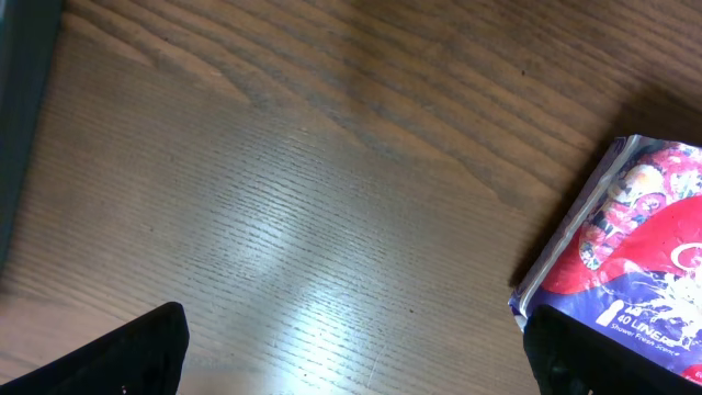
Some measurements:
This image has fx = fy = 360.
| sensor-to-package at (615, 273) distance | 7.0 inches. |
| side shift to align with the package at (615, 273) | Right 5.2 inches. |
